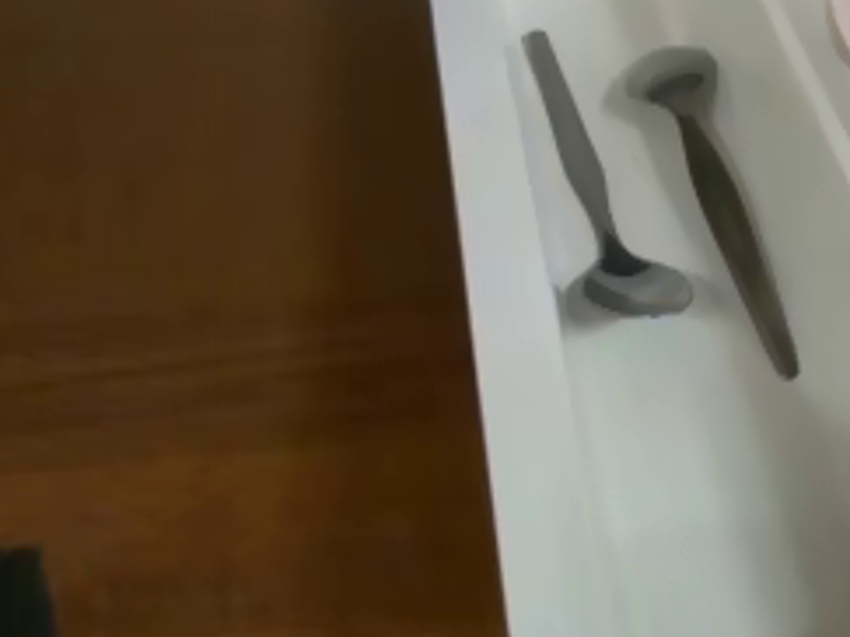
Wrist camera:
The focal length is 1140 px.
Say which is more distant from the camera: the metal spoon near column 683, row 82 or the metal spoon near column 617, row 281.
the metal spoon near column 683, row 82

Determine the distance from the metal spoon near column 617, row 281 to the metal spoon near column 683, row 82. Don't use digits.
eight centimetres

